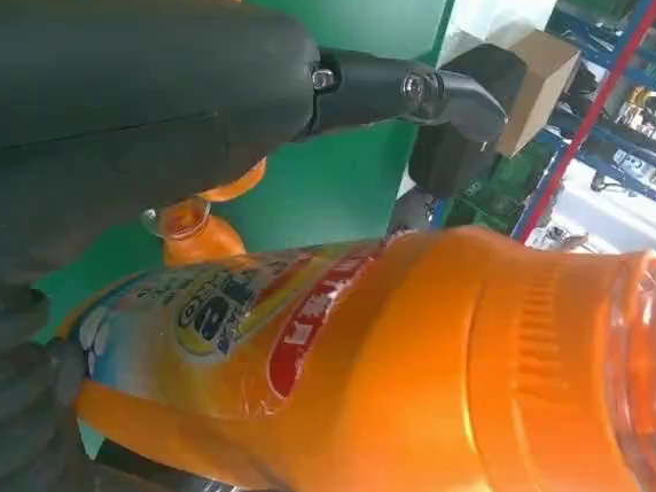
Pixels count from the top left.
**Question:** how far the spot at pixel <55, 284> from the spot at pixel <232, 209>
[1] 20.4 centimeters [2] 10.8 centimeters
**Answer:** [1]

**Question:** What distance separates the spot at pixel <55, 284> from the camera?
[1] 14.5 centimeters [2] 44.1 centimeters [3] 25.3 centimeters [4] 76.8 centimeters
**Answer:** [2]

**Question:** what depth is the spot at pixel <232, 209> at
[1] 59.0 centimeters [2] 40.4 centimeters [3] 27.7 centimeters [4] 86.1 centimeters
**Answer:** [1]

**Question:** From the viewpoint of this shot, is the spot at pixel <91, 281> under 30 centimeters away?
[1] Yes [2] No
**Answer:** [2]

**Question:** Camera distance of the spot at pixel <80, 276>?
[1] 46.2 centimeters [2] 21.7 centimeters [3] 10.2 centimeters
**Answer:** [1]

